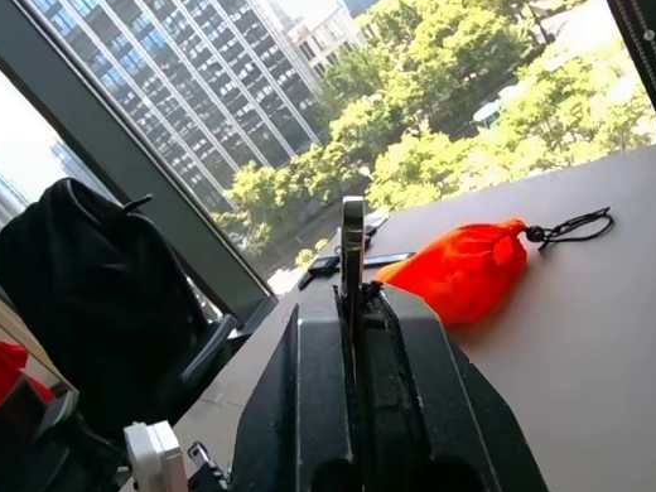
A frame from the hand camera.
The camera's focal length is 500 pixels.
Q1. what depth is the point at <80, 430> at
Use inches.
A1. 40.2 in

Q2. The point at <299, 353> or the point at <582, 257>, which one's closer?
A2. the point at <299, 353>

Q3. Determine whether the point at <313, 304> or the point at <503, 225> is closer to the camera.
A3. the point at <313, 304>

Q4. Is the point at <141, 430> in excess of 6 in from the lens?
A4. yes

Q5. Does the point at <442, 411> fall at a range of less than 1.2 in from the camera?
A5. no

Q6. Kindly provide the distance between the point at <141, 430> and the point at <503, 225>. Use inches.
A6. 14.6 in

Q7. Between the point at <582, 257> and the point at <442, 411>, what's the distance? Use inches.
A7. 17.4 in

